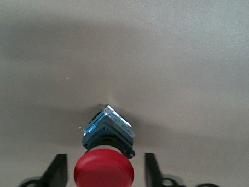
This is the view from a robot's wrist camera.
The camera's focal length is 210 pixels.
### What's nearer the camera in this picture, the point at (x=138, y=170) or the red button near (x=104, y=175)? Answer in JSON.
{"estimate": "red button near (x=104, y=175)"}

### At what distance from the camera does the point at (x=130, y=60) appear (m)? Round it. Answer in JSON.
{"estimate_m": 0.19}

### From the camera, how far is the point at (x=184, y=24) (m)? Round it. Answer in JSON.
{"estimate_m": 0.18}

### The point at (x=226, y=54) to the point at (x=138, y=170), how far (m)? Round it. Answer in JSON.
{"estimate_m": 0.14}

